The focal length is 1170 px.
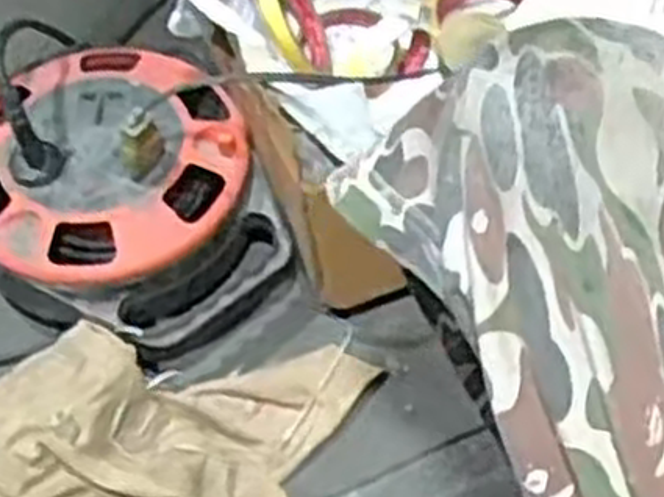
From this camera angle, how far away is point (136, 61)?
0.887m

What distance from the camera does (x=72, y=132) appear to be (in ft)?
2.717

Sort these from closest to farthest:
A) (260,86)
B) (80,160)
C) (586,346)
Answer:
1. (586,346)
2. (260,86)
3. (80,160)

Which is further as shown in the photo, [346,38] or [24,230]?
[346,38]

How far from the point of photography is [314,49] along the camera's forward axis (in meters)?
0.898

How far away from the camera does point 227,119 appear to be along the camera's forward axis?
84.3cm

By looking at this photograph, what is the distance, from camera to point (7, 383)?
78.8cm

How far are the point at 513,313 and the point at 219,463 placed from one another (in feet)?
1.274

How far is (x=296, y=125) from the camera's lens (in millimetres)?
746

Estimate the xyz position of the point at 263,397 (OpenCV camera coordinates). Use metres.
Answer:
(-0.046, 0.100, 0.786)

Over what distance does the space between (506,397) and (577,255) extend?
59 mm

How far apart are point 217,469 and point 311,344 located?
121 mm

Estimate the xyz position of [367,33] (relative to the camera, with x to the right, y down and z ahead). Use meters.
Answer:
(0.028, -0.164, 0.904)

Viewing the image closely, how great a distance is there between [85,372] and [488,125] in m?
0.424

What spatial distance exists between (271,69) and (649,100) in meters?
0.371

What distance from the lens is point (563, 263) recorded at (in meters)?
0.396

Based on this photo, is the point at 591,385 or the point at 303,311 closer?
the point at 591,385

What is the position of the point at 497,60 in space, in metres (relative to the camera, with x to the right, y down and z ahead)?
(0.059, -0.067, 0.416)

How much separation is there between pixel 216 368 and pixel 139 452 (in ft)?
0.279

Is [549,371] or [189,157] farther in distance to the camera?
[189,157]

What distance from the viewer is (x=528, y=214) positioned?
1.320 feet

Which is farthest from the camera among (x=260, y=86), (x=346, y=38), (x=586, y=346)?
(x=346, y=38)

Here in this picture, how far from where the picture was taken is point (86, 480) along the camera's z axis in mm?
740
